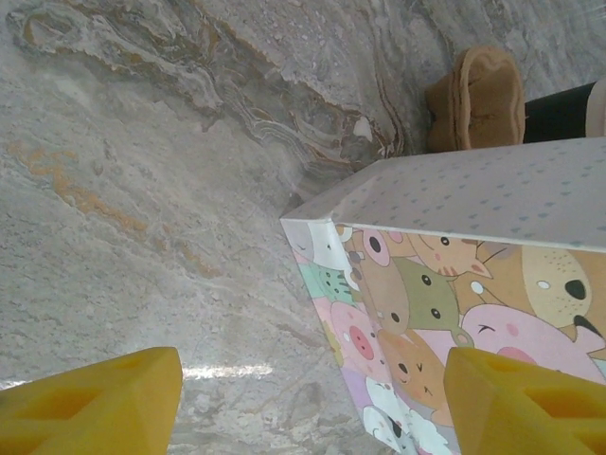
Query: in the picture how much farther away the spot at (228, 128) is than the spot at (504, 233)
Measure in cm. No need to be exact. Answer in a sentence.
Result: The distance from the camera to the spot at (228, 128) exceeds that to the spot at (504, 233) by 9 centimetres.
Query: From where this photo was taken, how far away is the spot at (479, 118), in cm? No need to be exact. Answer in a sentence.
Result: The z-distance from the camera to the spot at (479, 118) is 37 centimetres.
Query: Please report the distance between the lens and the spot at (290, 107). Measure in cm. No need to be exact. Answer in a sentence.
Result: The estimated depth of the spot at (290, 107) from the camera is 26 centimetres.
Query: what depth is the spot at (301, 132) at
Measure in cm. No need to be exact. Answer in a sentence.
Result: The estimated depth of the spot at (301, 132) from the camera is 27 centimetres.
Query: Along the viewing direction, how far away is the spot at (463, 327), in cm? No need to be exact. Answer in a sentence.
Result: From the viewpoint of this photo, the spot at (463, 327) is 17 centimetres away.
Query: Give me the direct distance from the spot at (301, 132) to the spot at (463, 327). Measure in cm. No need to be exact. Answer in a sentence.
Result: The spot at (463, 327) lies at a distance from the spot at (301, 132) of about 17 centimetres.
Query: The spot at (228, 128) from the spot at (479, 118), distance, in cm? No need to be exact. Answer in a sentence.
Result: The actual distance between the spot at (228, 128) and the spot at (479, 118) is close to 26 centimetres.
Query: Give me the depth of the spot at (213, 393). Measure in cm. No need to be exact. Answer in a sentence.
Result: The spot at (213, 393) lies at roughly 24 centimetres from the camera.
